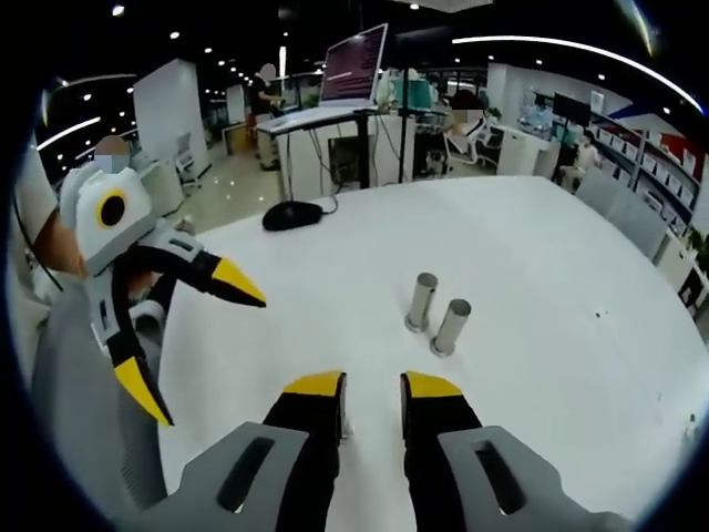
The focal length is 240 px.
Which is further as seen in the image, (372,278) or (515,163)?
(515,163)

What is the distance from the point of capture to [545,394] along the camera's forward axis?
163 mm

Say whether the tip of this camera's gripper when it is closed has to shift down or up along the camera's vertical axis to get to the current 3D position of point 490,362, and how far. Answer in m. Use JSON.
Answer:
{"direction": "down", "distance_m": 0.031}

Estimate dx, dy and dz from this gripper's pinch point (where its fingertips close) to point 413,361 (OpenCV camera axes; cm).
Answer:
(4.1, 2.5, 8.4)

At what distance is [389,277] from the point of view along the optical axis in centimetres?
29.5

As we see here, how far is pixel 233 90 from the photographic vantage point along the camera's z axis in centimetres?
326.0

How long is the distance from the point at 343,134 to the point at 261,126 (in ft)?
4.56

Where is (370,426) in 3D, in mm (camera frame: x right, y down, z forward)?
(4, 128, 164)

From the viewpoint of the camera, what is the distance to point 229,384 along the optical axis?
185 millimetres

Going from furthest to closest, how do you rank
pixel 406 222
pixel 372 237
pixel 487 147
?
pixel 487 147 → pixel 406 222 → pixel 372 237

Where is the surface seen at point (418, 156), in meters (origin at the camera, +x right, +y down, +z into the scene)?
(0.500, -1.099, 2.039)

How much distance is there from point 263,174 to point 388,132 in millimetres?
2078

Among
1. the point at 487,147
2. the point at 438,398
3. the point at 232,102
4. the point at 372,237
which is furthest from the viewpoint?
the point at 232,102

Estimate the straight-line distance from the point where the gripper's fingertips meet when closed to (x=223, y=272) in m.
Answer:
0.13

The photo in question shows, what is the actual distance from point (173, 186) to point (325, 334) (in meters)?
3.29

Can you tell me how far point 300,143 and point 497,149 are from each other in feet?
9.40

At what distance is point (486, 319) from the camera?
24.1cm

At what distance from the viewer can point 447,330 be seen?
189 mm

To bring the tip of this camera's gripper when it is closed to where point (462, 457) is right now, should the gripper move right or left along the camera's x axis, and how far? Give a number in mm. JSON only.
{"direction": "right", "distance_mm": 21}

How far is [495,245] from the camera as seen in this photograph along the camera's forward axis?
34.7cm

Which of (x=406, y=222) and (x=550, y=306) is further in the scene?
(x=406, y=222)

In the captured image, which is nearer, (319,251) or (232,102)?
(319,251)

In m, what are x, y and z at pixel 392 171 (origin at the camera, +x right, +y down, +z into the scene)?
(0.233, -0.875, 1.927)

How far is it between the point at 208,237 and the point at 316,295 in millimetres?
286

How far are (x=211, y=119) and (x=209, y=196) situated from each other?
269.8cm

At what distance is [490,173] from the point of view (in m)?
2.98

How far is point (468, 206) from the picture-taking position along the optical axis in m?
0.45
